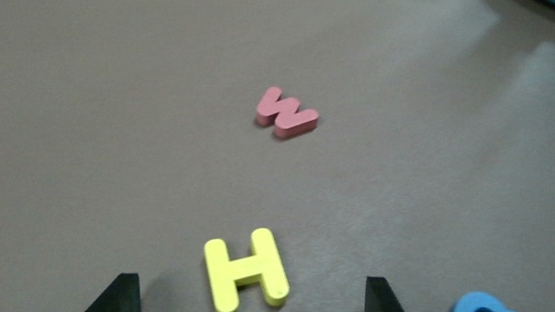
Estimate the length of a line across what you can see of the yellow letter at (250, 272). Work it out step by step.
Real size ≈ 2.9 cm
Edge pixels: (209, 282), (282, 265)
Size in the image = √((282 - 209)² + (282 - 265)²) = 75 px
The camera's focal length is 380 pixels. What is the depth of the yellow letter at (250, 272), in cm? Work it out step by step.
Depth = focal length × real size / size in the image = 380 × 2.9 / 75 = 14.7 cm
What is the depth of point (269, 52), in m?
0.266
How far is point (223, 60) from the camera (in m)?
0.257
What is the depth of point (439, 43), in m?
0.286
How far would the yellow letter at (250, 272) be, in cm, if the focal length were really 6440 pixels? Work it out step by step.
Depth = focal length × real size / size in the image = 6440 × 2.9 / 75 = 249.0 cm
